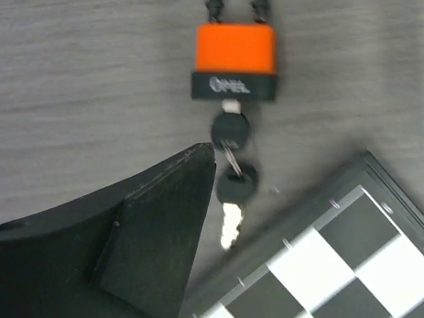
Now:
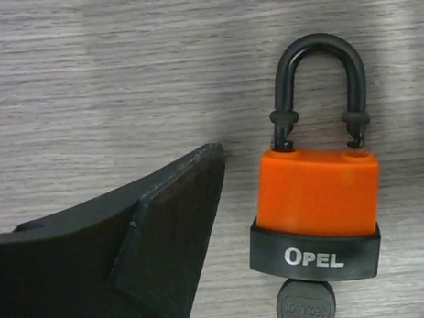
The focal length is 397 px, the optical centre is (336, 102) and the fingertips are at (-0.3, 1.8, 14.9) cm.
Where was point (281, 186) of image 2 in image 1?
[210, 43]
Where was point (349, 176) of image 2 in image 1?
[252, 33]
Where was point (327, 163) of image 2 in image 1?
[239, 26]
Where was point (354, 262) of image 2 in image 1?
[257, 91]
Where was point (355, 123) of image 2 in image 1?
[259, 7]
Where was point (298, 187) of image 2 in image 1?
[220, 42]
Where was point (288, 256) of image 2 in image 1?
[213, 85]
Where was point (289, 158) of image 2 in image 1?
[216, 25]
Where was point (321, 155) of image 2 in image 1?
[237, 25]
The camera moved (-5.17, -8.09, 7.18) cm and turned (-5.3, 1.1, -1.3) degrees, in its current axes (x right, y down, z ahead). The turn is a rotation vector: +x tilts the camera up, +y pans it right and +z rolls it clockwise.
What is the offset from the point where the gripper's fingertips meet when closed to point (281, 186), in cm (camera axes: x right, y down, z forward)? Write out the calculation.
In image 1: (210, 43)
Lens distortion: small
With the camera's turn undone = (210, 43) rotated by (5.3, -1.1, 1.3) degrees = (201, 1)
Parallax in y = 1 - 186 = -185 px
Pixels from centre = 1 - 102 = -101 px
Depth = (focal length × move down - pixels from centre × move ahead) / parallax = (397 × (-8.09) - (-101) × 7.18) / (-185) = (-3211.73 - (-725.18)) / (-185) = -2486.55 / (-185) = 13.4 cm
Right of the camera = (x - centre x) × depth / focal length = (281 - 336) × 13.4 / 397 = -1.9 cm
Down from the camera = (y - centre y) × depth / focal length = (186 - 102) × 13.4 / 397 = 2.8 cm
Offset = (right, down, depth) - fingertips = (-1.9, 2.8, 13.4) - (-0.3, 1.8, 14.9) = (-1.6, 1.0, -1.5) cm
Is that point where the fingertips would close? yes
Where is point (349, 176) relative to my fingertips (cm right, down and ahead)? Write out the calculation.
In image 1: (252, 33)
Lens distortion: small
With the camera's turn undone = (252, 33) rotated by (5.3, -1.1, 1.3) degrees = (244, -8)
Parallax in y = -8 - 176 = -184 px
Pixels from centre = -8 - 102 = -110 px
Depth = (focal length × move down - pixels from centre × move ahead) / parallax = (397 × (-8.09) - (-110) × 7.18) / (-184) = (-3211.73 - (-789.8)) / (-184) = -2421.93 / (-184) = 13.2 cm
Right of the camera = (x - centre x) × depth / focal length = (349 - 336) × 13.2 / 397 = 0.4 cm
Down from the camera = (y - centre y) × depth / focal length = (176 - 102) × 13.2 / 397 = 2.5 cm
Offset = (right, down, depth) - fingertips = (0.4, 2.5, 13.2) - (-0.3, 1.8, 14.9) = (0.7, 0.7, -1.7) cm
Is that point where the fingertips would close? yes
